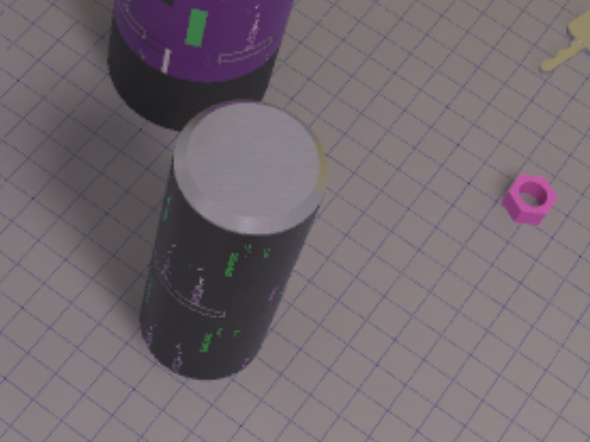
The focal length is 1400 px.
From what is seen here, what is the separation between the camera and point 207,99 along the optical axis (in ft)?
1.998

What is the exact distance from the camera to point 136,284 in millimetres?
589

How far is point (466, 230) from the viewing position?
0.633m

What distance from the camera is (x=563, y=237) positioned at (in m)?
0.640

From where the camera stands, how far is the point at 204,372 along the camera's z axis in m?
0.561

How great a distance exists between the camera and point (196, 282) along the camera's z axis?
0.498 meters
